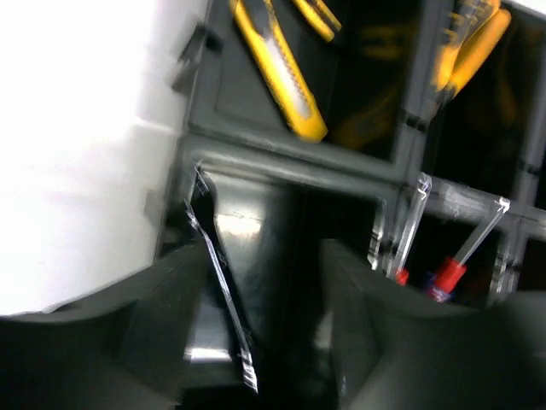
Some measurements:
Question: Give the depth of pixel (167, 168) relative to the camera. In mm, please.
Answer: around 200 millimetres

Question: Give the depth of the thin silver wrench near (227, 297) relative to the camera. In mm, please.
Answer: around 223 millimetres

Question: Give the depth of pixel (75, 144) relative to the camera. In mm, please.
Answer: around 178 millimetres

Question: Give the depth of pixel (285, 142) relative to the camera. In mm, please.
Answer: around 149 millimetres

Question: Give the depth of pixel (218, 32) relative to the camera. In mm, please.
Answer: around 132 millimetres

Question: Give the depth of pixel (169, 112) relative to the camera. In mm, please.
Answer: around 197 millimetres

